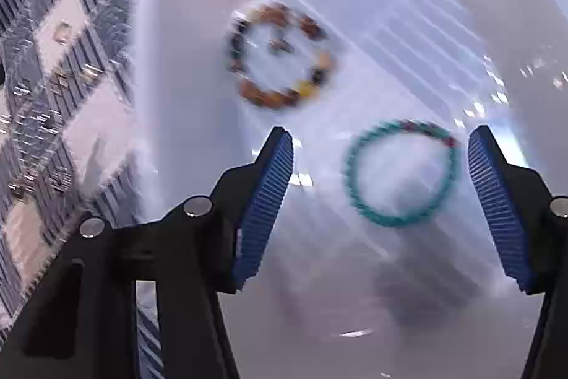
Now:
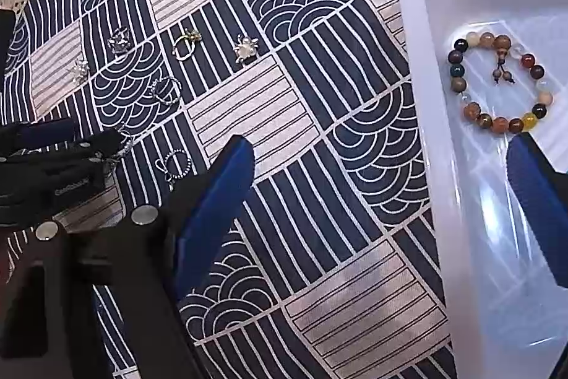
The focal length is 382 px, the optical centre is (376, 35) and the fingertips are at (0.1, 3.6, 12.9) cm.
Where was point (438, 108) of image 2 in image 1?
[152, 102]
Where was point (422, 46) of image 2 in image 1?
[146, 48]
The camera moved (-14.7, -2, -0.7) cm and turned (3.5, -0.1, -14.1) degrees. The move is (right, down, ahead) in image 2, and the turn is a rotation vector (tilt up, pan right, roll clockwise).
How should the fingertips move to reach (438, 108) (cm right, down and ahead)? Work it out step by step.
Match in image 1: (152, 102)
Lens distortion: too large to triangulate
Estimated depth ~ 16.7 cm
Right of the camera = (x - centre x) * depth / focal length = (438 - 376) * 16.7 / 382 = 2.7 cm
Down from the camera = (y - centre y) * depth / focal length = (108 - 35) * 16.7 / 382 = 3.2 cm
From the fingertips = (right, down, depth) - fingertips = (2.7, 3.2, 16.7) - (0.1, 3.6, 12.9) = (2.6, -0.4, 3.8) cm
Would the fingertips close on that exact spot? no
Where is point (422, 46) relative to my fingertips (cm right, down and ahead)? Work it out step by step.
Match in image 1: (146, 48)
Lens distortion: too large to triangulate
Estimated depth ~ 18.4 cm
Right of the camera = (x - centre x) * depth / focal length = (422 - 376) * 18.4 / 382 = 2.2 cm
Down from the camera = (y - centre y) * depth / focal length = (46 - 35) * 18.4 / 382 = 0.5 cm
From the fingertips = (right, down, depth) - fingertips = (2.2, 0.5, 18.4) - (0.1, 3.6, 12.9) = (2.1, -3.1, 5.5) cm
Would the fingertips close on that exact spot? no
